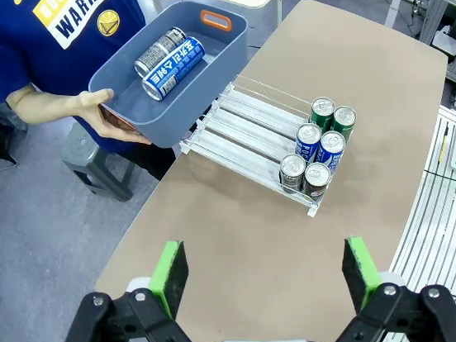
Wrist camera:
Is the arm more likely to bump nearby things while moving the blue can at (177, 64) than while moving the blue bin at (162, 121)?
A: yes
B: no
B: no
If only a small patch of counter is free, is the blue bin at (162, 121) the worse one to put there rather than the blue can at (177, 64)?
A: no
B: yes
B: yes
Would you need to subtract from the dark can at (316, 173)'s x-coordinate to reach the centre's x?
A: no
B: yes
B: yes
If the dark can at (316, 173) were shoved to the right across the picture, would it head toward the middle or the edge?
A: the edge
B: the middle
A: the edge
